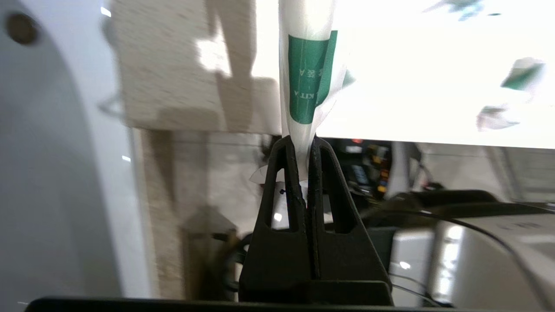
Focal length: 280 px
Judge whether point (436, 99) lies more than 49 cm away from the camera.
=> No.
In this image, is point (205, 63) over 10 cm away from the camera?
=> Yes.
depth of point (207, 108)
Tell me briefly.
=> The depth is 24.8 cm.
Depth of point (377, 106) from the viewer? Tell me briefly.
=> It's about 26.8 cm away.
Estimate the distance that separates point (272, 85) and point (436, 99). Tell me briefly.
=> They're about 16.1 cm apart.
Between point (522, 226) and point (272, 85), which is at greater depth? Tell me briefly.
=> point (522, 226)
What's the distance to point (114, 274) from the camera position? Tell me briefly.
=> It's about 63.8 cm away.
